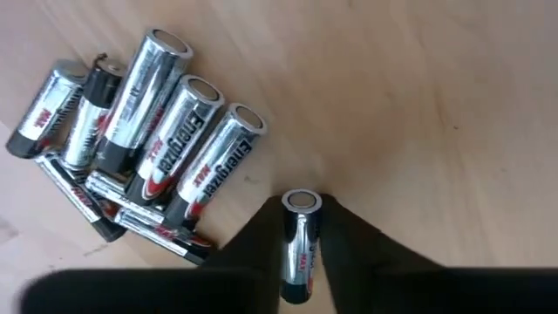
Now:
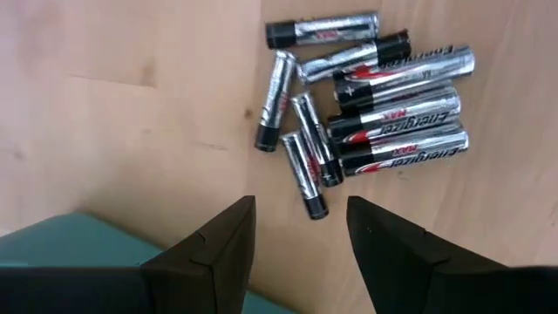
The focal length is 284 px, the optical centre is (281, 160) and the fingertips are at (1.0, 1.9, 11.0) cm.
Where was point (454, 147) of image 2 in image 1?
[240, 143]
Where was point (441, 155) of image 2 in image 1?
[240, 156]
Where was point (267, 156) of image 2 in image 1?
[125, 239]
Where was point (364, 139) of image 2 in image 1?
[163, 187]
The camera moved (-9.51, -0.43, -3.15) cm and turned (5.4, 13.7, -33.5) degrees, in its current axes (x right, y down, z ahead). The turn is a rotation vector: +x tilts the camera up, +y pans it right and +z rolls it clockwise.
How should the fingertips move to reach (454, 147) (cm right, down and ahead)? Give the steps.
Match in image 1: (240, 143)
Lens distortion: small
With the camera's turn undone = (240, 143) rotated by (-5.4, -13.7, 33.5) degrees = (181, 127)
Shift in x = 181 - 454 = -273 px
Pixels from centre = 181 - 281 = -100 px
Depth = (focal length * move right - pixels from centre * move ahead) / shift = (284 * (-9.51) - (-100) * (-3.15)) / (-273) = (-2700.84 - 315) / (-273) = -3015.84 / (-273) = 11.0 cm
Right of the camera = (x - centre x) * depth / focal length = (454 - 281) * 11.0 / 284 = 6.7 cm
Down from the camera = (y - centre y) * depth / focal length = (147 - 160) * 11.0 / 284 = -0.5 cm
Offset = (right, down, depth) - fingertips = (6.7, -0.5, 11.0) - (1.0, 1.9, 11.0) = (5.7, -2.4, 0.0) cm
Between the fingers? no
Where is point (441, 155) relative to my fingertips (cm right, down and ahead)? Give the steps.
Match in image 1: (240, 156)
Lens distortion: small
With the camera's turn undone = (240, 156) rotated by (-5.4, -13.7, 33.5) degrees = (173, 138)
Shift in x = 173 - 441 = -268 px
Pixels from centre = 173 - 281 = -108 px
Depth = (focal length * move right - pixels from centre * move ahead) / shift = (284 * (-9.51) - (-108) * (-3.15)) / (-268) = (-2700.84 - 340.2) / (-268) = -3041.04 / (-268) = 11.3 cm
Right of the camera = (x - centre x) * depth / focal length = (441 - 281) * 11.3 / 284 = 6.4 cm
Down from the camera = (y - centre y) * depth / focal length = (155 - 160) * 11.3 / 284 = -0.2 cm
Offset = (right, down, depth) - fingertips = (6.4, -0.2, 11.3) - (1.0, 1.9, 11.0) = (5.4, -2.1, 0.3) cm
Between the fingers? no
